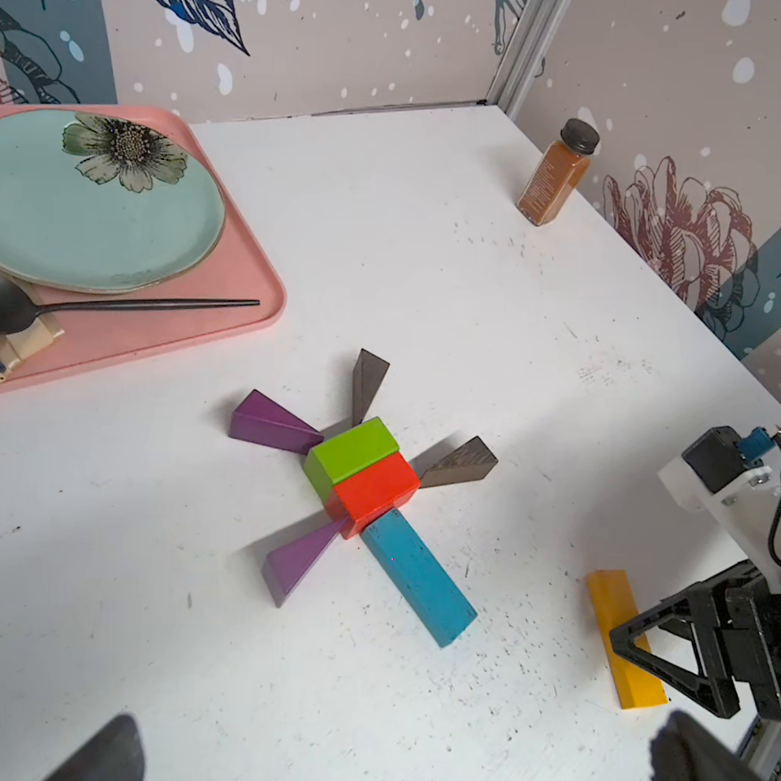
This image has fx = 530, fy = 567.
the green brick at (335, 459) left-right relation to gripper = left
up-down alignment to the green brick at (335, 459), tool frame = down by 92 millimeters
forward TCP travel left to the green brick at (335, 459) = 257 millimeters
